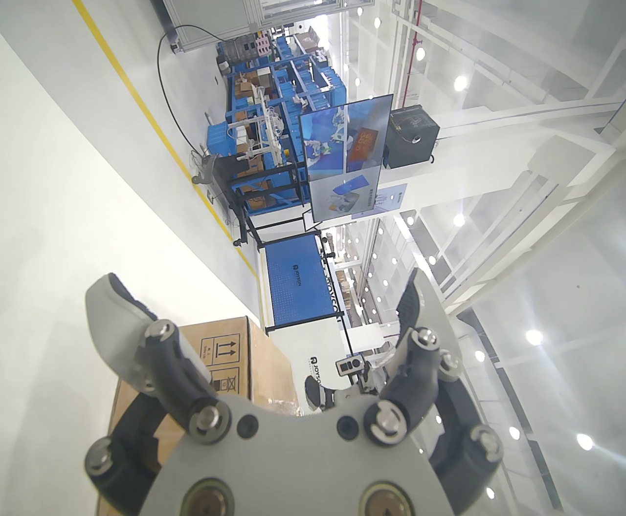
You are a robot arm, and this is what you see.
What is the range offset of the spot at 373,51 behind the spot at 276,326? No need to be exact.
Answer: 1.1 m
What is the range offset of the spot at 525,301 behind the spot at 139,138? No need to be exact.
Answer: 2.4 m
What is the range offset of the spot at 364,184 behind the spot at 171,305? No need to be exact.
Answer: 2.3 m
